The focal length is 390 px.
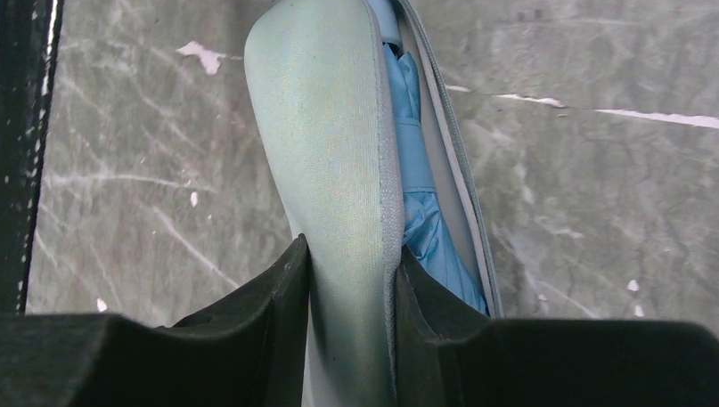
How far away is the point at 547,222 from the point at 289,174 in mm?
113

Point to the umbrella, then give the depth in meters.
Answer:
(419, 188), 0.128 meters

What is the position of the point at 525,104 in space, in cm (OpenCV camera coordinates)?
(7.3, -4.4, 16.9)

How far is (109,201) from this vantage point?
0.26 m

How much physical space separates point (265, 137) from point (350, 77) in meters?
0.04

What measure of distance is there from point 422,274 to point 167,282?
19.3cm

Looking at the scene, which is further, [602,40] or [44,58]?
[44,58]

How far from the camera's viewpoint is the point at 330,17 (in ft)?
0.43

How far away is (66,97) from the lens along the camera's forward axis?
0.869 feet

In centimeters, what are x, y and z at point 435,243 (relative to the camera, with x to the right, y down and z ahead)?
(2.6, 1.3, 13.0)

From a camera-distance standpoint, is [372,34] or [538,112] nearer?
[372,34]

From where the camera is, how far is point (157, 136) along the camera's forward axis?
239 millimetres

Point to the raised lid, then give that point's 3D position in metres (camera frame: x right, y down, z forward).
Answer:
(331, 143), at (-0.009, -0.019, 0.123)

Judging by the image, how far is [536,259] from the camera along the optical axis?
0.17 meters

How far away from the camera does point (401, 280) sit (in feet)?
0.34

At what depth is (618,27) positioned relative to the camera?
0.16 metres

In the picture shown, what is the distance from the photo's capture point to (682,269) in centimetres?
15.1

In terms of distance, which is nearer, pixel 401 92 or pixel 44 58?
pixel 401 92

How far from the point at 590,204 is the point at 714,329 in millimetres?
66
